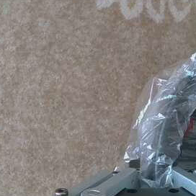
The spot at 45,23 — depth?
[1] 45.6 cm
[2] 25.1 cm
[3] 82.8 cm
[1]
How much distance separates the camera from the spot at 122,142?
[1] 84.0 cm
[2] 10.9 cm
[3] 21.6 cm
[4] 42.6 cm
[4]
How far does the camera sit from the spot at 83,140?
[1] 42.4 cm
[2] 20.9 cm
[1]
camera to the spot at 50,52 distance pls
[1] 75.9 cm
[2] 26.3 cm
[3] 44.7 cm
[3]
